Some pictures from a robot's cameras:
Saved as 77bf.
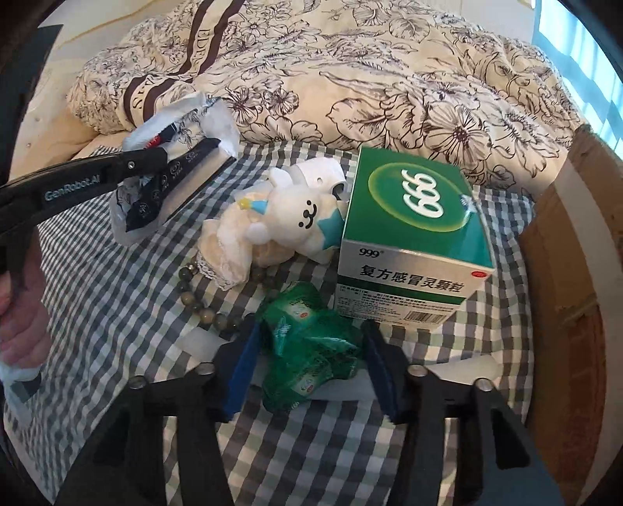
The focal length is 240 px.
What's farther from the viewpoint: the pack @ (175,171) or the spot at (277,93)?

The spot at (277,93), I'd say.

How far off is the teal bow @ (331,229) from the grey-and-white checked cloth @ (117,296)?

~20.2 cm

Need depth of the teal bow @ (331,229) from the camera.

Close to 16.2 cm.

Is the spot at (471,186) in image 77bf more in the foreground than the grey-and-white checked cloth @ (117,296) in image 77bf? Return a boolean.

false

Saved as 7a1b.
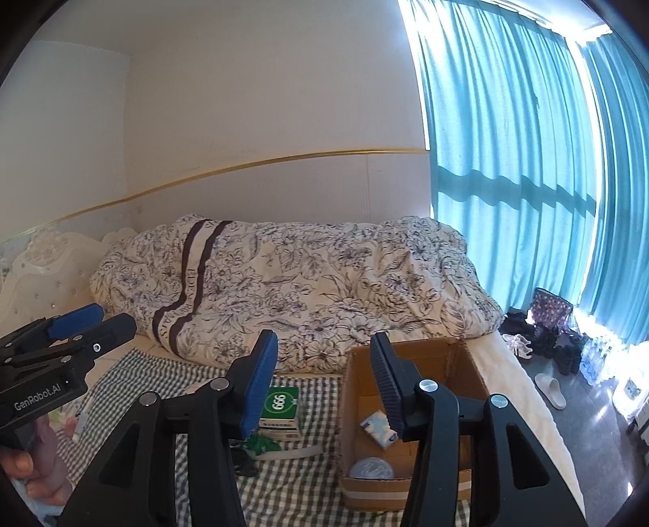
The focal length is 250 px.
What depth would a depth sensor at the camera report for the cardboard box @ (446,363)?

Around 44.3 cm.

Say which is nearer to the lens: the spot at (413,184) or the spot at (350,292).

Pretty sure it's the spot at (350,292).

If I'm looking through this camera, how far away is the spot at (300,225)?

Around 97.1 cm.

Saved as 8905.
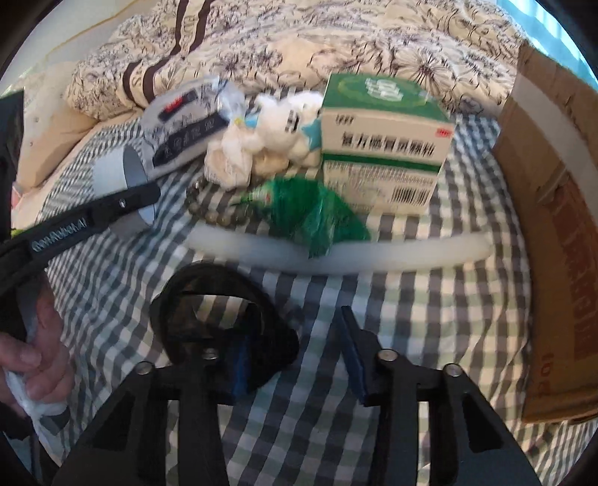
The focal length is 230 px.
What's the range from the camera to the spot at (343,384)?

Depth: 10.6 cm.

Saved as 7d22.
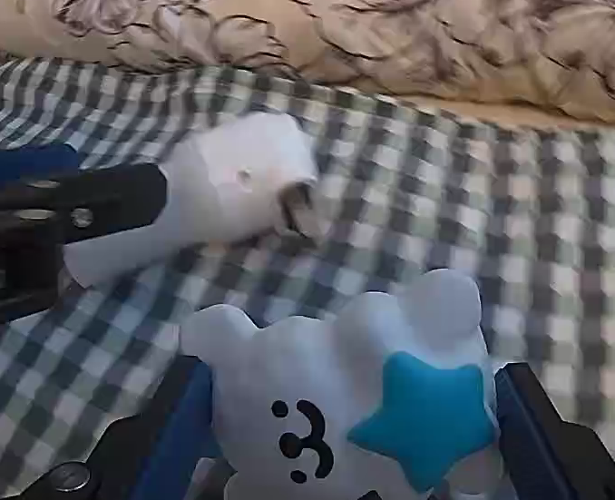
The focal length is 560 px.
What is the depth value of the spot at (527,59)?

Looks like 21.9 cm.

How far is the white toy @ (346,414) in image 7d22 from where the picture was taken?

It's 10.3 cm away.

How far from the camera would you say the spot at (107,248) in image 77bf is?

Somewhere near 20.4 cm.

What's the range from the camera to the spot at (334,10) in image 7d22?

That's 23.7 cm.

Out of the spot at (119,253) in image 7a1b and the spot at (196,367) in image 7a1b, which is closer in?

The spot at (196,367) in image 7a1b, I think.

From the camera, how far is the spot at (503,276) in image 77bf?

The depth is 16.5 cm.

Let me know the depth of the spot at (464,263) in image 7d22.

The spot at (464,263) in image 7d22 sits about 19.3 cm away.

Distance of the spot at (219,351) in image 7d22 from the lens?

Roughly 11.4 cm from the viewpoint.

